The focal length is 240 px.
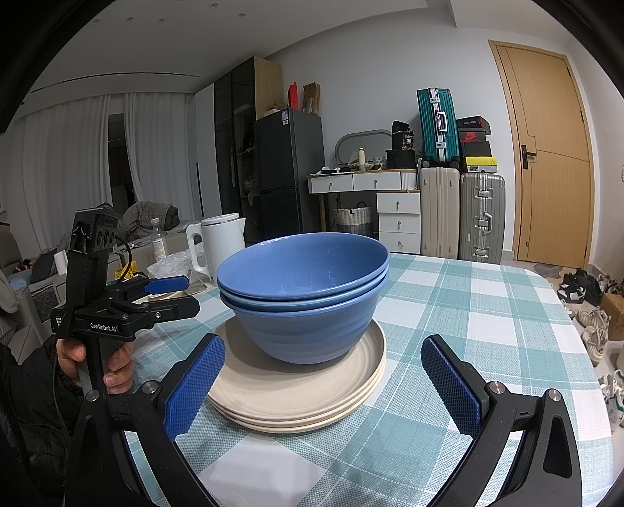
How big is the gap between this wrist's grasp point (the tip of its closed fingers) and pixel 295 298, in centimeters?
4.9

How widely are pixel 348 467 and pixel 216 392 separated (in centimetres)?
15.1

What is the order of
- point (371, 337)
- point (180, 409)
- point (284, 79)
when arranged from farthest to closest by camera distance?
point (284, 79)
point (371, 337)
point (180, 409)

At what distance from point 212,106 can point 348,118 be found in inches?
82.88

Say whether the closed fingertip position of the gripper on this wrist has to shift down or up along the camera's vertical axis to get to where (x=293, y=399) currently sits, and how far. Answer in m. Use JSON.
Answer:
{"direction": "down", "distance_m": 0.090}

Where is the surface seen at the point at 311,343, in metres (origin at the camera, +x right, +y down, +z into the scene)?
(-0.011, 0.066, 0.201)

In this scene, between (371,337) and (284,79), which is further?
(284,79)

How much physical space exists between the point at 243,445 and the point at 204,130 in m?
3.96

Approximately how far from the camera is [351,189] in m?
2.04

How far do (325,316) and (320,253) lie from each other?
155mm

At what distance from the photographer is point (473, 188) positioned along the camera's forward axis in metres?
1.48

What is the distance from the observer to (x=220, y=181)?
3071 millimetres

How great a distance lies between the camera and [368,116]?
85.10 inches

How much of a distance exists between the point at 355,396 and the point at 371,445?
53 millimetres

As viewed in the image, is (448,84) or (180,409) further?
(448,84)

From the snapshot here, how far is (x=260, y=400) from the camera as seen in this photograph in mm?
203

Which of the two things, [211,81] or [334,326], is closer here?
[334,326]

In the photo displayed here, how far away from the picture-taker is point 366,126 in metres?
2.22

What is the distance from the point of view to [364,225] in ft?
7.15

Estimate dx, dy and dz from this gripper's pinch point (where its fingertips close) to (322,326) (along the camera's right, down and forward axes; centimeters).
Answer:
(-0.2, 1.0, 6.0)

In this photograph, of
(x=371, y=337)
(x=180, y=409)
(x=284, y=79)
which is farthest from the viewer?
(x=284, y=79)

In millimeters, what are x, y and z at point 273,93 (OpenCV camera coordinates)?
(-652, -2277, 2432)

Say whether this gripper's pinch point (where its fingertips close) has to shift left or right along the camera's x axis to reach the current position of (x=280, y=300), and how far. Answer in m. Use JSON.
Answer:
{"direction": "left", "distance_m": 0.033}

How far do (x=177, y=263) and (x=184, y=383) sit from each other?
95.6 centimetres

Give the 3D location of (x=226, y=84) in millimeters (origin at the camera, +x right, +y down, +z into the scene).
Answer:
(-1385, -2625, 2434)

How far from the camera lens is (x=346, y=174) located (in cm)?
201.0

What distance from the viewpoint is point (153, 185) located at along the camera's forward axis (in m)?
2.80
